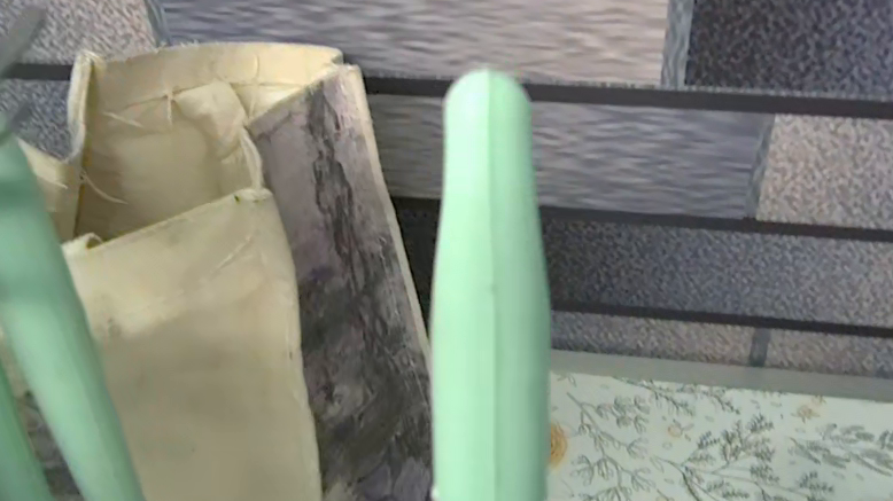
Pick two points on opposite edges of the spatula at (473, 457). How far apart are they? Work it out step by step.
Real size ≈ 1.2 cm
Opposite edges: (433, 457), (546, 457)
Size in pixels = 546 − 433 = 113 px
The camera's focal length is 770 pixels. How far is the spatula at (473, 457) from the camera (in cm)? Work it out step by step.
Distance from the camera = focal length × real size ÷ size in pixels = 770 × 1.2 ÷ 113 = 8.2 cm
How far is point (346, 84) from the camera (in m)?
0.36
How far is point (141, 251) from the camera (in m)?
0.26
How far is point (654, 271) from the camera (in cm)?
59.1
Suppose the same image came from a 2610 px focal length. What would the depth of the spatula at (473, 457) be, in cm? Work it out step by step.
Distance from the camera = focal length × real size ÷ size in pixels = 2610 × 1.2 ÷ 113 = 27.7 cm
